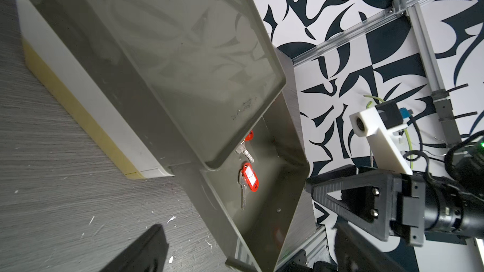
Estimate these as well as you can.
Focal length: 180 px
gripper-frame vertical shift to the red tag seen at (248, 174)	9 cm down
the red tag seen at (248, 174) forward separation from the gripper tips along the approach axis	15 cm
